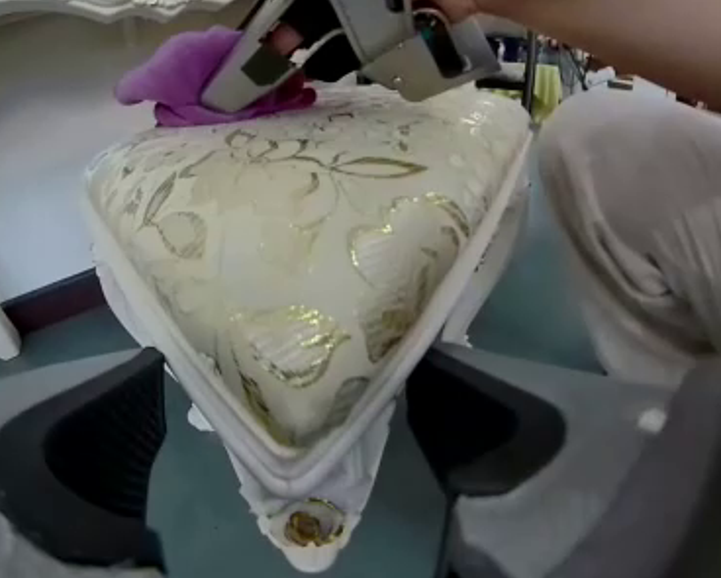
Say the depth of point (63,228).
A) 92 centimeters
B) 42 centimeters
C) 62 centimeters
D) 136 centimeters
B) 42 centimeters
Taking point (418,147) as the closer one, how much farther is point (22,204)?
A) 14 centimeters
B) 22 centimeters
B) 22 centimeters
Straight-line distance, point (181,289) to point (22,204)?
A) 67 centimeters
B) 146 centimeters
C) 217 centimeters
D) 99 centimeters
A) 67 centimeters
Find which of point (181,289) and point (528,2) lies farther from the camera.
A) point (181,289)
B) point (528,2)
B) point (528,2)
Range to point (265,240)?
A) 7 centimeters
B) 11 centimeters
A) 7 centimeters
What's the distance to point (85,390) from the camera position?
A) 3 centimeters
B) 6 centimeters
B) 6 centimeters
Estimate the distance that separates point (63,228) and point (265,240).
A) 68 centimeters
B) 127 centimeters
A) 68 centimeters
